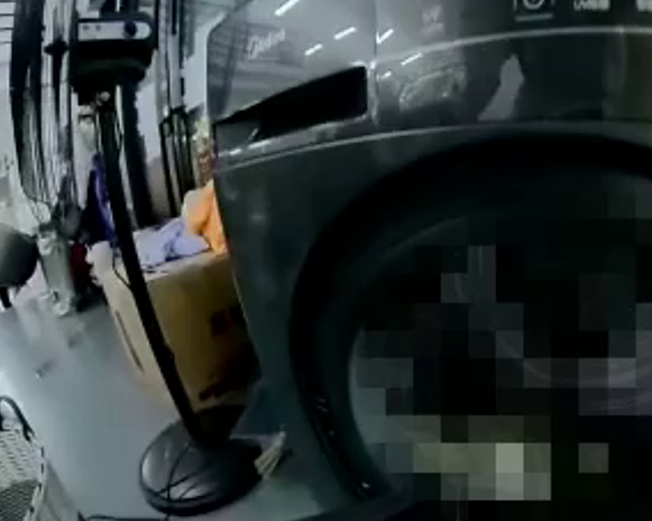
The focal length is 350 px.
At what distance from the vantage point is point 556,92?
0.123 metres

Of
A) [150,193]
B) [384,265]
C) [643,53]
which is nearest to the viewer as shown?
[643,53]

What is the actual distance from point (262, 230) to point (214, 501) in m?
0.754

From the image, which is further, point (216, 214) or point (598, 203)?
point (216, 214)

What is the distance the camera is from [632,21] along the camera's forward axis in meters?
0.095

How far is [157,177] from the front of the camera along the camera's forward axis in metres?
2.790

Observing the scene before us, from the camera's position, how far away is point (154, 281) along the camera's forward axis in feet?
3.532

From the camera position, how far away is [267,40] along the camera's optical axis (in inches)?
9.92

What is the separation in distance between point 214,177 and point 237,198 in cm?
4.2

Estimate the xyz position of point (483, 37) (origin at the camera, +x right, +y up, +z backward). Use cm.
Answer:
(6.5, 11.0, -14.4)

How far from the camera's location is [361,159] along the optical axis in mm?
209

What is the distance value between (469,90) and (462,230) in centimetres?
7.1

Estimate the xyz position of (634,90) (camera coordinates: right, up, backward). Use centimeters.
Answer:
(11.7, 7.8, -10.1)

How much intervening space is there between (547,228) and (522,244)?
0.015m

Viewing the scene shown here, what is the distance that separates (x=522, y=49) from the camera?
0.129m

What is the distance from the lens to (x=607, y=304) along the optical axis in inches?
4.92

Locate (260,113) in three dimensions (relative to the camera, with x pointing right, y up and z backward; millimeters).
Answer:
(-55, 114, -284)

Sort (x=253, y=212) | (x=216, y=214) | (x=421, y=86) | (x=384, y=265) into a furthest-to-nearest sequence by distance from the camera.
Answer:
(x=216, y=214)
(x=253, y=212)
(x=384, y=265)
(x=421, y=86)

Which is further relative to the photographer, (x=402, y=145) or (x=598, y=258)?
(x=402, y=145)

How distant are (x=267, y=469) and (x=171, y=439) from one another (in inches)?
15.74

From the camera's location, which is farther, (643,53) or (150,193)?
(150,193)

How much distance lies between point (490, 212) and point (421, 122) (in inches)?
2.34

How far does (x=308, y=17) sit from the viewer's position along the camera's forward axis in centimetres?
21.9
